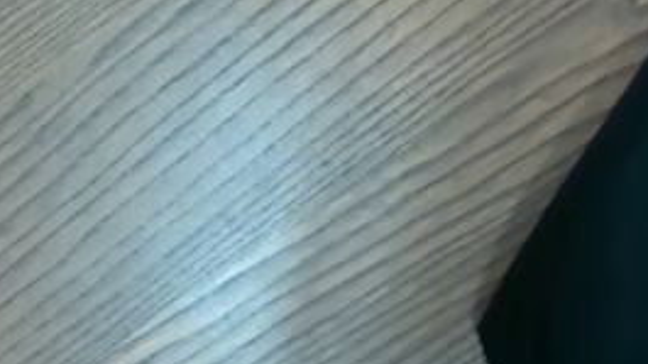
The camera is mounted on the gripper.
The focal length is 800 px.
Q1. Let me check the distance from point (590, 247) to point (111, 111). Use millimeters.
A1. 213 mm

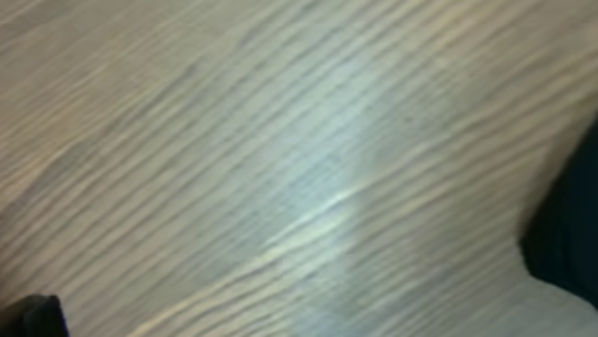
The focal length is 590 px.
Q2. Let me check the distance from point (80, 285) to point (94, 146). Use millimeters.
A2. 89 mm

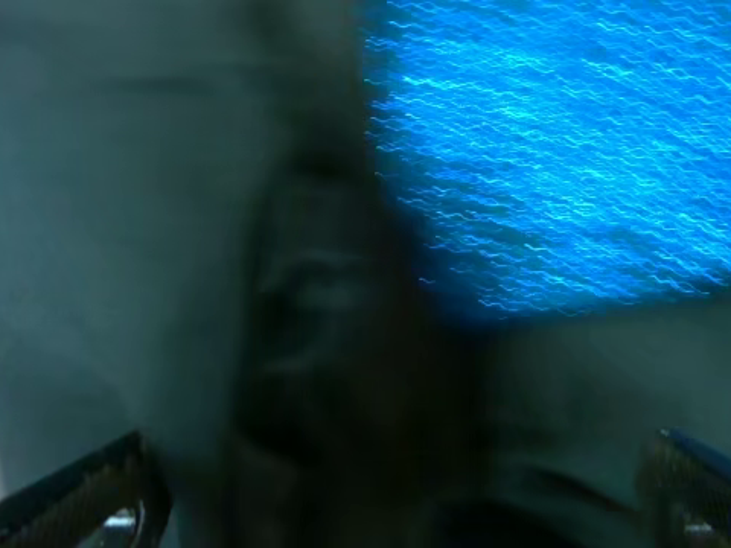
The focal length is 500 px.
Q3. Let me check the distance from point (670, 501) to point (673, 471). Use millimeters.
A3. 6 mm

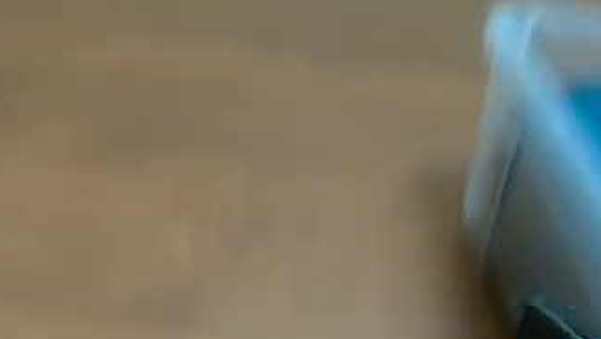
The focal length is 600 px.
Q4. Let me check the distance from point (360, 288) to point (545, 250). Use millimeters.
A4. 106 mm

